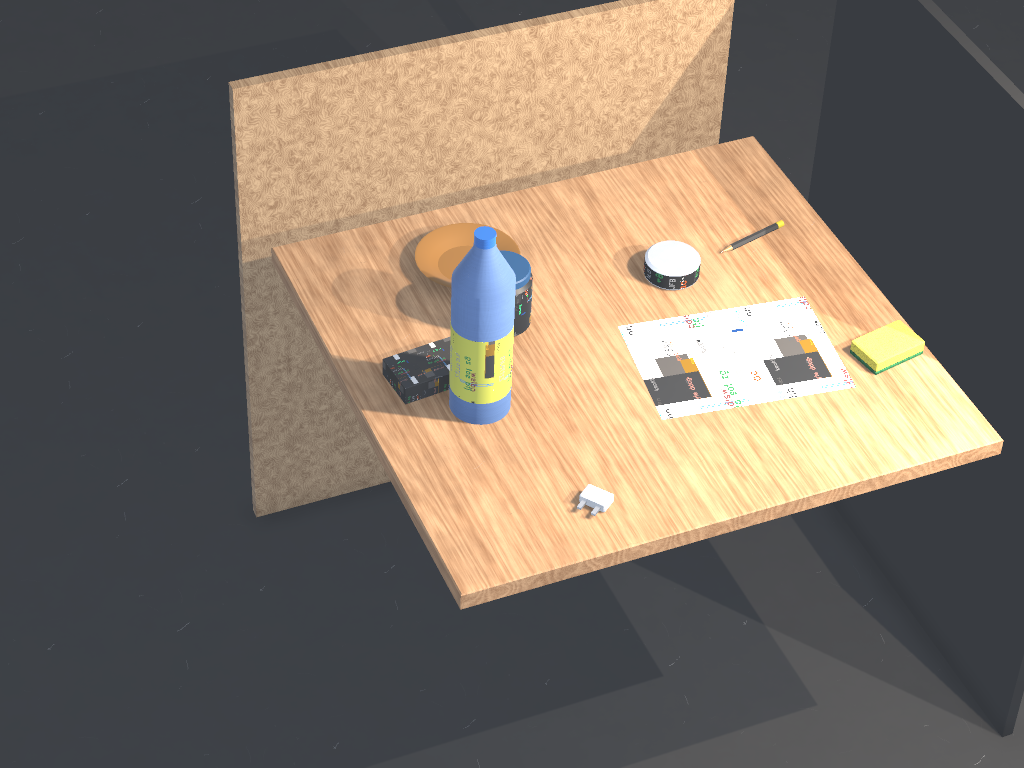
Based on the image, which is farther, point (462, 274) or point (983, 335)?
point (983, 335)

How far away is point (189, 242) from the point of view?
4.79m

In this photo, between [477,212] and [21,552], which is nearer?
[477,212]

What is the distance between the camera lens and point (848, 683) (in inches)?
156.65

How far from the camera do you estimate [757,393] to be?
3455 mm

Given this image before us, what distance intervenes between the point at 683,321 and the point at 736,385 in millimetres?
156

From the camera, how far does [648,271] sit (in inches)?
142.56

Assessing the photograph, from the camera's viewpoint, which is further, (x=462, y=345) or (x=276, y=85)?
(x=276, y=85)

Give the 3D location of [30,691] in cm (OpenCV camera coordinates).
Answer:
(-78.7, 50.3, 391.0)

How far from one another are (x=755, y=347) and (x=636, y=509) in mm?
392

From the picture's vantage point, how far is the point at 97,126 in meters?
5.07

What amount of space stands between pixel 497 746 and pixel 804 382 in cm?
83.0

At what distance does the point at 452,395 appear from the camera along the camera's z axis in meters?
3.38

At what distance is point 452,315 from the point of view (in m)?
3.29

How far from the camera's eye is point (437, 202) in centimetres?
391.8

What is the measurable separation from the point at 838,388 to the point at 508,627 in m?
0.85

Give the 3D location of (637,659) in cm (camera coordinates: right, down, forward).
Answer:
(21.0, 46.1, 400.3)
